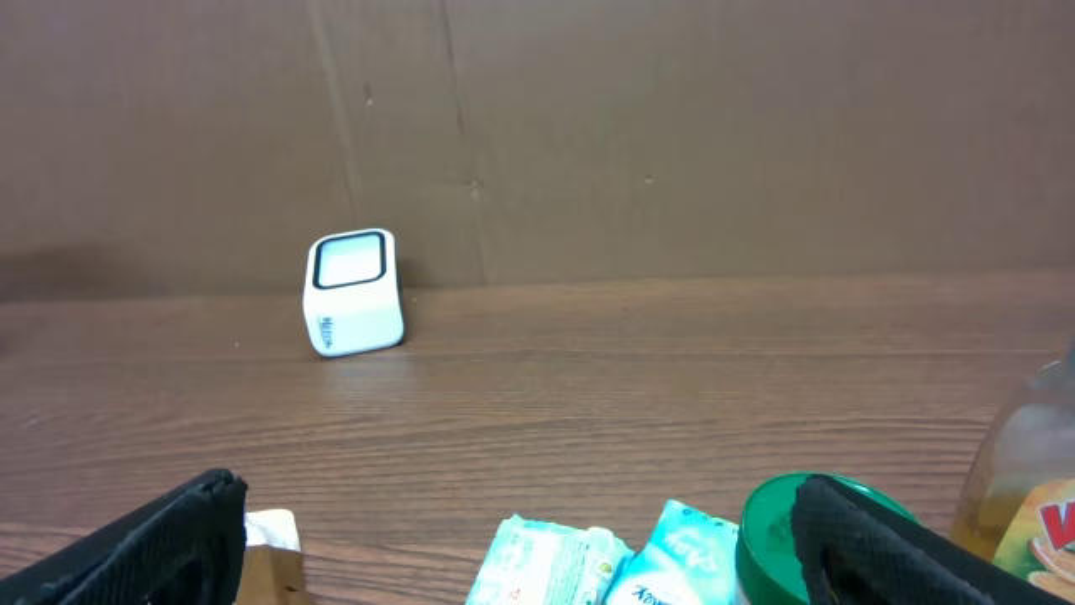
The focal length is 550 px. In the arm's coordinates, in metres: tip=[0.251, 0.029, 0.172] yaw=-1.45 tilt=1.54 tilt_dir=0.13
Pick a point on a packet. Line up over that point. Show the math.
Packet: pixel (550, 565)
Spot straight below the gripper: below the image
Offset right in the image ≈ -0.008 m
Offset up in the image ≈ 0.113 m
Image right, in the arm's axes = (cos(yaw), sin(yaw)) = (cos(-1.45), sin(-1.45)) = (0.121, -0.993)
Image up, in the arm's axes = (-sin(yaw), cos(yaw)) = (0.993, 0.121)
Move = offset right * image right + offset up * image up = -0.008 * (0.121, -0.993) + 0.113 * (0.993, 0.121) = (0.111, 0.022) m
Target = tip + move = (0.251, 0.029) + (0.111, 0.022) = (0.362, 0.051) m
Distance to move = sqrt(0.111^2 + 0.022^2) = 0.113 m
Lined up before the move (within 0.02 m)? 0.113 >= 0.02, so no
